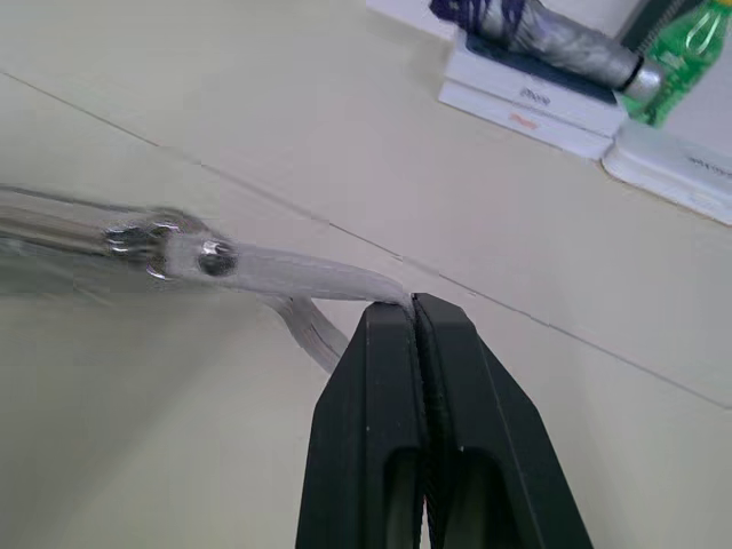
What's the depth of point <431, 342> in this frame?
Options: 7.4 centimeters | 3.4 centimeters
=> 7.4 centimeters
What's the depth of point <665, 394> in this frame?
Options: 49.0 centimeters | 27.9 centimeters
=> 27.9 centimeters
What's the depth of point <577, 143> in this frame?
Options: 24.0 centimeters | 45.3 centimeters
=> 45.3 centimeters
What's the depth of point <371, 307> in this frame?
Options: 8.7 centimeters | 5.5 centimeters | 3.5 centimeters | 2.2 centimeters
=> 8.7 centimeters
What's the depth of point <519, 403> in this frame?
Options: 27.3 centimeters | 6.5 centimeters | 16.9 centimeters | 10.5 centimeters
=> 6.5 centimeters
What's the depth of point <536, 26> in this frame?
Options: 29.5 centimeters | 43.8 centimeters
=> 43.8 centimeters
